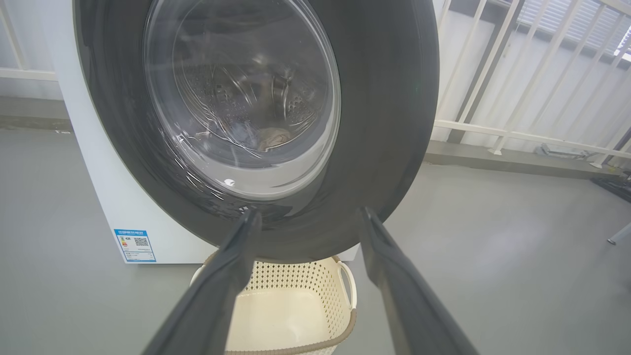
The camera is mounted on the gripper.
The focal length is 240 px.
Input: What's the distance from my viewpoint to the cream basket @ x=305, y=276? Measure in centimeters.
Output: ~58 centimeters
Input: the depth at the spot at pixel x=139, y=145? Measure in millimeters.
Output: ~379 millimeters
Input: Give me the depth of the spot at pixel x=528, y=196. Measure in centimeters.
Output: ~128 centimeters
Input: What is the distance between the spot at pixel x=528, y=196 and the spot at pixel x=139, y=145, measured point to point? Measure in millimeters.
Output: ~1718 millimeters
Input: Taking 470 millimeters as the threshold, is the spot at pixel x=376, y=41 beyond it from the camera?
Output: no
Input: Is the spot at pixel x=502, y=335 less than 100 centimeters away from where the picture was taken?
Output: yes
